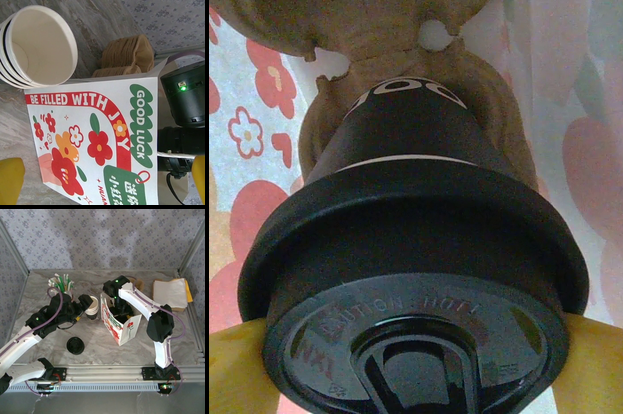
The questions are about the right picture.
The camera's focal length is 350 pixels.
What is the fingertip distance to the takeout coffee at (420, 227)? I estimate 40 mm.
